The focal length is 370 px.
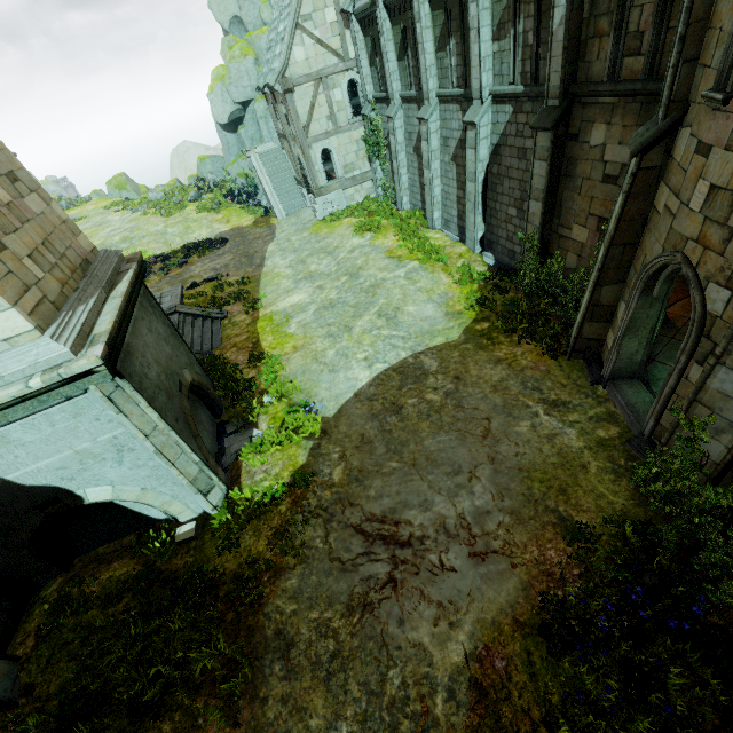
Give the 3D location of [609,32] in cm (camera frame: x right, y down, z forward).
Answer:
(562, -771, 847)

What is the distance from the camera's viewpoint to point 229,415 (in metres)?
11.9

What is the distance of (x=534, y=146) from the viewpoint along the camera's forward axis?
10.9m

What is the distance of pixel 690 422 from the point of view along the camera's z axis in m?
6.08

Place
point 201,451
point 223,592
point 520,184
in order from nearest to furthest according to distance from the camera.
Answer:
point 223,592, point 201,451, point 520,184

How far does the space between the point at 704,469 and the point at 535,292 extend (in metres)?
8.01

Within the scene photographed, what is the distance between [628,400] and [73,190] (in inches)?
4224

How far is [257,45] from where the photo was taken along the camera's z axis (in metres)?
30.2

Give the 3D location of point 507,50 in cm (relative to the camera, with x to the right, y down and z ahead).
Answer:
(434, -968, 1124)

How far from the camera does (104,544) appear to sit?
29.1 feet

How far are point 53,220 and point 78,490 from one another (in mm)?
5656

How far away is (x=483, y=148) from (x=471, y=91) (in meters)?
2.00

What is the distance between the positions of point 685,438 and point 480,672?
17.1 ft

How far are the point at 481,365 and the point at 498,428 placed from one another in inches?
94.3

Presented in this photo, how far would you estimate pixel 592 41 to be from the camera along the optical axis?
890 cm

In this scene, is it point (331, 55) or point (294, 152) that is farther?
point (294, 152)

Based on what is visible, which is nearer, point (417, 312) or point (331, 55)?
point (417, 312)

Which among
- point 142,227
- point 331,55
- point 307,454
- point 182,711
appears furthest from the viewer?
point 142,227

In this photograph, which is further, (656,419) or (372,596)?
(656,419)

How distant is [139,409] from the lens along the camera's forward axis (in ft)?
22.5

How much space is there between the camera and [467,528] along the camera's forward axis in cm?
763

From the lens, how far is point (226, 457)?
1070 cm

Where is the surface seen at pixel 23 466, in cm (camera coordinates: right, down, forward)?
(-627, 183, 670)
